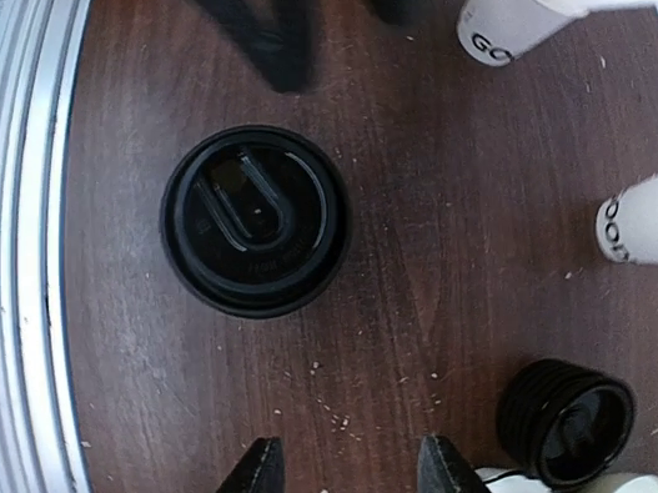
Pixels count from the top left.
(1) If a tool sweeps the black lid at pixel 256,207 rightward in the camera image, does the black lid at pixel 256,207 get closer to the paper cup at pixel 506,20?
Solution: yes
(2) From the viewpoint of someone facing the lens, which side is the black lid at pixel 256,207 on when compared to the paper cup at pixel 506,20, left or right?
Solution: right
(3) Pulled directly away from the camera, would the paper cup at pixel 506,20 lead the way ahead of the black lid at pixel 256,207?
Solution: yes
